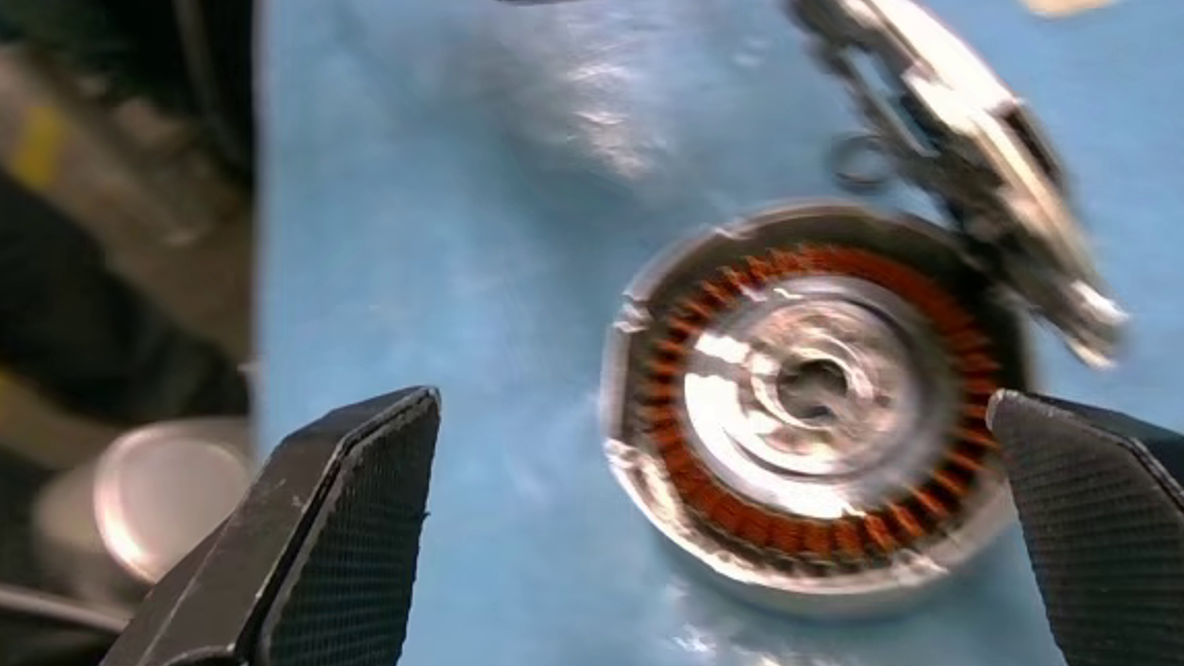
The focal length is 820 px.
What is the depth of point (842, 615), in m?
0.170
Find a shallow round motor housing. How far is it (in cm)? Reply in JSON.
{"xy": [809, 357], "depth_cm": 18.0}
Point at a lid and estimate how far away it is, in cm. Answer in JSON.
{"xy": [933, 100], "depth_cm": 14.0}
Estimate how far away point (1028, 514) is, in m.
0.095
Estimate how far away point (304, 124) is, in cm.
30.5
